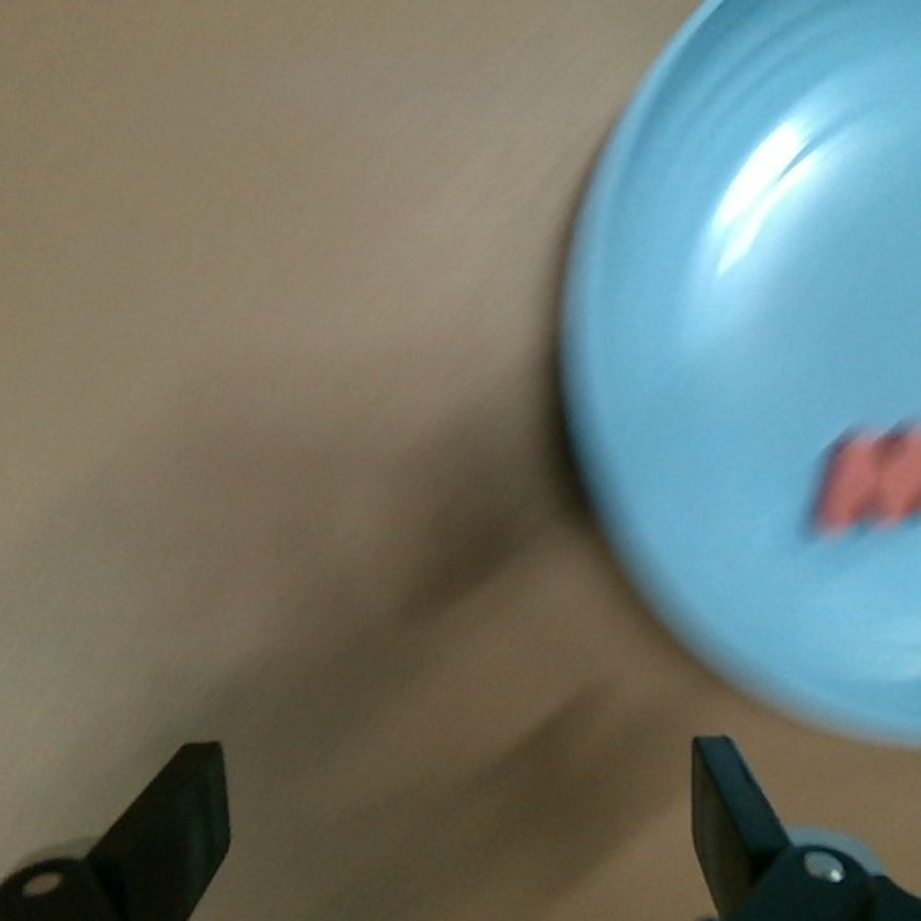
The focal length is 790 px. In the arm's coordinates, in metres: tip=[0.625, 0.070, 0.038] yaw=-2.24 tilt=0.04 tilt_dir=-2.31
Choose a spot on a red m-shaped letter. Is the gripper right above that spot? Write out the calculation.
Red m-shaped letter: at (887, 478)
Going straight down, the gripper lands at: (463, 673)
Gap right in the image ≈ 0.106 m
Gap up in the image ≈ 0.050 m
Image right, in the arm's axes = (cos(yaw), sin(yaw)) = (cos(-2.24), sin(-2.24)) = (-0.620, -0.784)
Image up, in the arm's axes = (-sin(yaw), cos(yaw)) = (0.784, -0.620)
Move = gap right * image right + gap up * image up = 0.106 * (-0.620, -0.784) + 0.050 * (0.784, -0.620) = (-0.027, -0.114) m
Target = tip + move = (0.625, 0.070) + (-0.027, -0.114) = (0.598, -0.044) m
Length of the move = sqrt((-0.027)^2 + (-0.114)^2) = 0.117 m
Lined up (within 0.02 m)? 0.117 >= 0.02, so no
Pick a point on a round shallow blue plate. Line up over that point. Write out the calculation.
Round shallow blue plate: at (873, 209)
Going straight down, the gripper lands at: (463, 673)
Gap right in the image ≈ 0.103 m
Gap up in the image ≈ 0.116 m
Image right, in the arm's axes = (cos(yaw), sin(yaw)) = (cos(-2.24), sin(-2.24)) = (-0.620, -0.784)
Image up, in the arm's axes = (-sin(yaw), cos(yaw)) = (0.784, -0.620)
Move = gap right * image right + gap up * image up = 0.103 * (-0.620, -0.784) + 0.116 * (0.784, -0.620) = (0.027, -0.153) m
Target = tip + move = (0.625, 0.070) + (0.027, -0.153) = (0.652, -0.083) m
Length of the move = sqrt(0.027^2 + (-0.153)^2) = 0.155 m
Lined up before the move (within 0.02 m)? 0.155 >= 0.02, so no
